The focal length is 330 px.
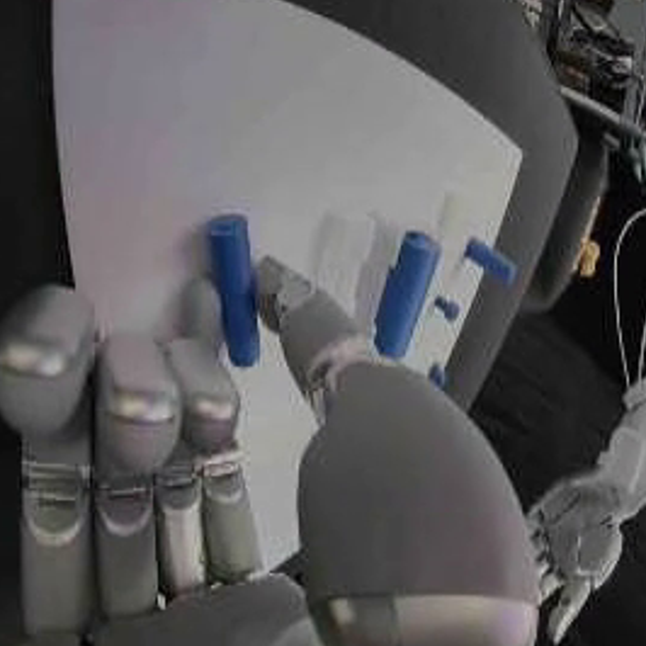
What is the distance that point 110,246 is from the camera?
87mm

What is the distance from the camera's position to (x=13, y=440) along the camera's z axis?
0.273ft

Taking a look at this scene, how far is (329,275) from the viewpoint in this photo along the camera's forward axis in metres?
0.16

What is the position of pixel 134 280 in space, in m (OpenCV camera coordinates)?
(-0.062, -0.013, 0.098)

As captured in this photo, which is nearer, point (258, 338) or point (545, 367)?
point (258, 338)

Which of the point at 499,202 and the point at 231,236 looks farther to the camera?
the point at 499,202

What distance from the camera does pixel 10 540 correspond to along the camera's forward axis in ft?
0.29

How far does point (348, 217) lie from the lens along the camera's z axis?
0.526 feet

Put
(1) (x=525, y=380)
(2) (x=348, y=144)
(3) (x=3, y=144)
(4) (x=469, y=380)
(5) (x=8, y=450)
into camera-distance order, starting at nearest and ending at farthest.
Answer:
(3) (x=3, y=144)
(5) (x=8, y=450)
(2) (x=348, y=144)
(4) (x=469, y=380)
(1) (x=525, y=380)

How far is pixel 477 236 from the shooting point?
0.29 m

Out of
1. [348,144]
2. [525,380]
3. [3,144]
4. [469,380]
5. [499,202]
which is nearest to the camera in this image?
[3,144]

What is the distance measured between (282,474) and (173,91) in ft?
0.66

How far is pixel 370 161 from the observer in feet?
0.51

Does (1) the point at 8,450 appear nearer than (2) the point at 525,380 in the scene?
Yes

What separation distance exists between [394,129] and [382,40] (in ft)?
0.12

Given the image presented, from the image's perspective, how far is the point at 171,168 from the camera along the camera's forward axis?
93 mm

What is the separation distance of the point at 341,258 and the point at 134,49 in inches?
4.49

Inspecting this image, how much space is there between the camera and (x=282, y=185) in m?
0.13

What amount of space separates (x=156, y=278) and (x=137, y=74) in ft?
0.18

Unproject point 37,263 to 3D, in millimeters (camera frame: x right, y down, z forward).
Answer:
(-85, -18, 74)

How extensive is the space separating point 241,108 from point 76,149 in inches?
2.12

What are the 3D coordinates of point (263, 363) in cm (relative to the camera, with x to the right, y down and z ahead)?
(-3.0, 1.6, 16.1)

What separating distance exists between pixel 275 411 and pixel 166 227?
111 mm
